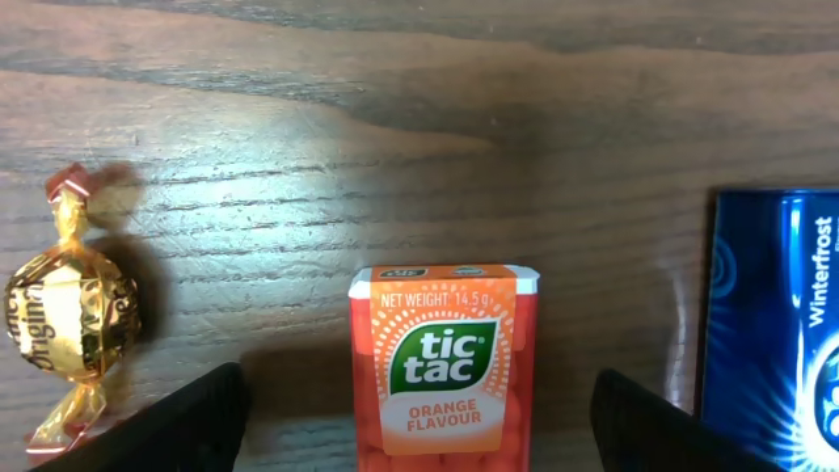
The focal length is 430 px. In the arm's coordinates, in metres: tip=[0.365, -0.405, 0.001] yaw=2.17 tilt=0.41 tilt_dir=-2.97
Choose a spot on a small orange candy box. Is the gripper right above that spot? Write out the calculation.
Small orange candy box: at (441, 316)
Going straight down, the gripper lands at: (412, 394)
Offset right in the image: about 0.004 m
Offset up in the image: about 0.020 m
Image right, in the arm's axes = (cos(yaw), sin(yaw)) = (cos(2.17), sin(2.17)) = (-0.564, 0.826)
Image up, in the arm's axes = (-sin(yaw), cos(yaw)) = (-0.826, -0.564)
Move = offset right * image right + offset up * image up = 0.004 * (-0.564, 0.826) + 0.020 * (-0.826, -0.564) = (-0.019, -0.008) m
New position = tip + move = (0.365, -0.405) + (-0.019, -0.008) = (0.346, -0.413) m
Distance to move = sqrt((-0.019)^2 + (-0.008)^2) = 0.021 m
Lined up (within 0.02 m)? 0.021 >= 0.02, so no
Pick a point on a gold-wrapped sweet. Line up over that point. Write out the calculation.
Gold-wrapped sweet: at (71, 294)
Going straight down, the gripper lands at: (412, 394)
Offset right in the image: about -0.069 m
Offset up in the image: about 0.025 m
Image right, in the arm's axes = (cos(yaw), sin(yaw)) = (cos(2.17), sin(2.17)) = (-0.564, 0.826)
Image up, in the arm's axes = (-sin(yaw), cos(yaw)) = (-0.826, -0.564)
Move = offset right * image right + offset up * image up = -0.069 * (-0.564, 0.826) + 0.025 * (-0.826, -0.564) = (0.018, -0.071) m
New position = tip + move = (0.365, -0.405) + (0.018, -0.071) = (0.383, -0.476) m
Distance to move = sqrt(0.018^2 + (-0.071)^2) = 0.073 m
Lined up before moving (within 0.02 m)? 0.073 >= 0.02, so no
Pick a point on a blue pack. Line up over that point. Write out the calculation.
Blue pack: at (770, 379)
Going straight down, the gripper lands at: (412, 394)
Offset right in the image: about 0.074 m
Offset up in the image: about 0.007 m
Image right, in the arm's axes = (cos(yaw), sin(yaw)) = (cos(2.17), sin(2.17)) = (-0.564, 0.826)
Image up, in the arm's axes = (-sin(yaw), cos(yaw)) = (-0.826, -0.564)
Move = offset right * image right + offset up * image up = 0.074 * (-0.564, 0.826) + 0.007 * (-0.826, -0.564) = (-0.048, 0.057) m
New position = tip + move = (0.365, -0.405) + (-0.048, 0.057) = (0.317, -0.348) m
Distance to move = sqrt((-0.048)^2 + 0.057^2) = 0.075 m
Lined up before moving (within 0.02 m)? 0.075 >= 0.02, so no
